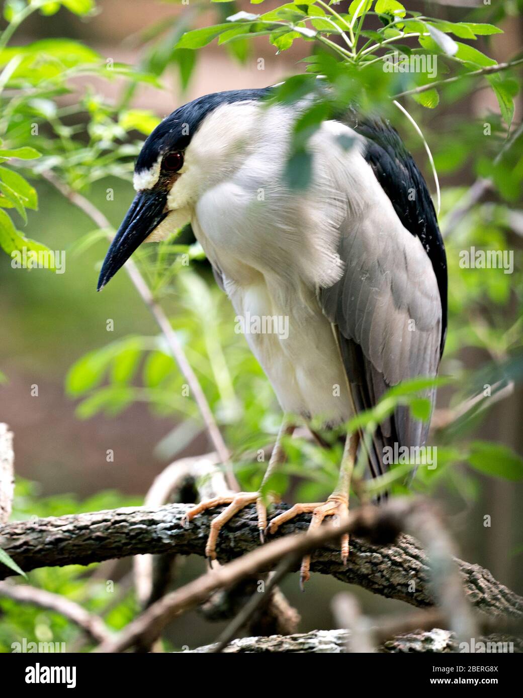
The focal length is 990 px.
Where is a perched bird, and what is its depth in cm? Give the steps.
Pixel: (304, 266)
Edges: (227, 91), (384, 468)
Size in pixels = sqrt((384 - 227)^2 + (468 - 91)^2) = 408 px
True size ≈ 31.0 cm
Distance from the camera = focal length * true size / size in pixels = 990 * 31.0 / 408 = 75.2 cm
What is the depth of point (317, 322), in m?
0.776
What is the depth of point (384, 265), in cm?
77.2
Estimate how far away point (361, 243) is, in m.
0.752
